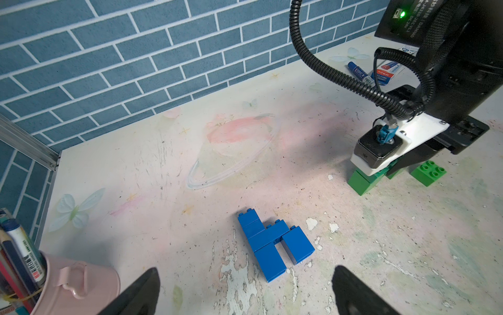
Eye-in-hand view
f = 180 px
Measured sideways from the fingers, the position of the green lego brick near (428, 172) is 31.5 centimeters right.
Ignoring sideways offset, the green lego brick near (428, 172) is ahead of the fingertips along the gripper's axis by 20.6 centimeters.
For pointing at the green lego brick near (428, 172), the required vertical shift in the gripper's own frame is down.
